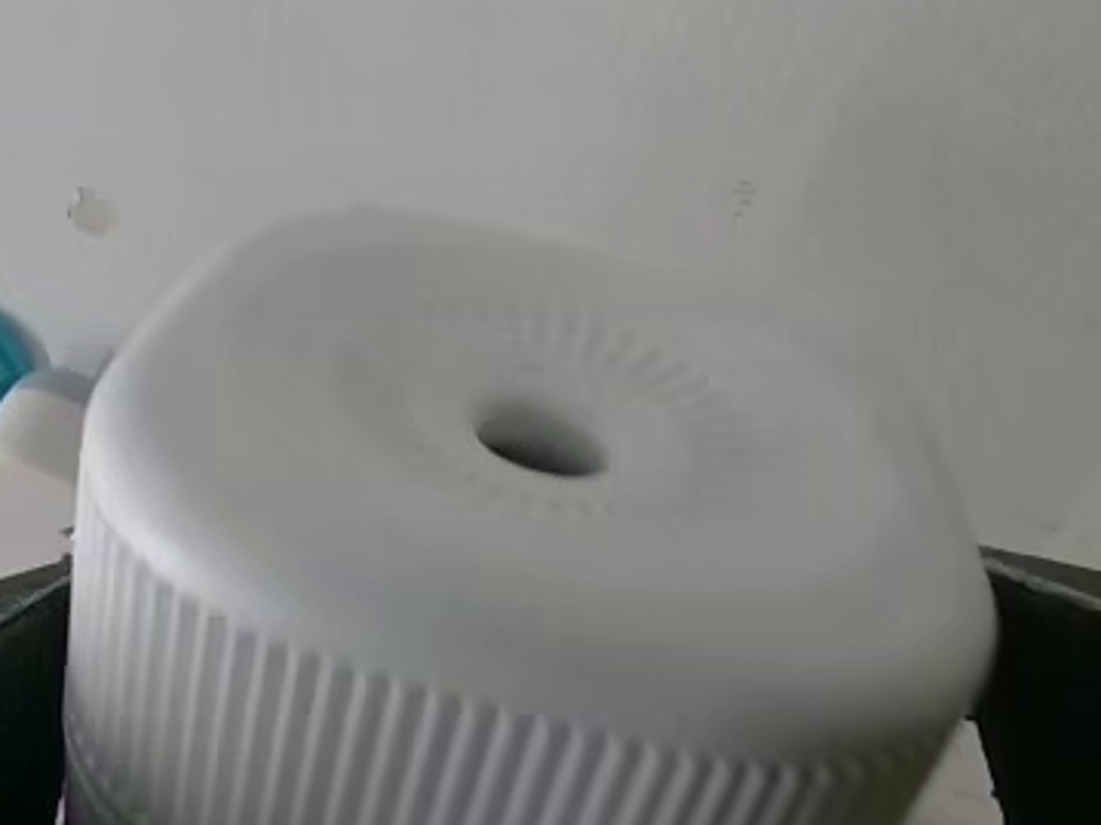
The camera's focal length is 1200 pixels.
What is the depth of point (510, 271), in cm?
9.7
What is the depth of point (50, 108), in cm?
23.3
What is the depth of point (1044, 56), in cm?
18.3
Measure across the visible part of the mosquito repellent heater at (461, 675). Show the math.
Physical size ≈ 5.2 cm
Endpoints: (78, 552), (902, 817)
Apparent size = √((902 - 78)² + (817 - 552)²) = 866 px
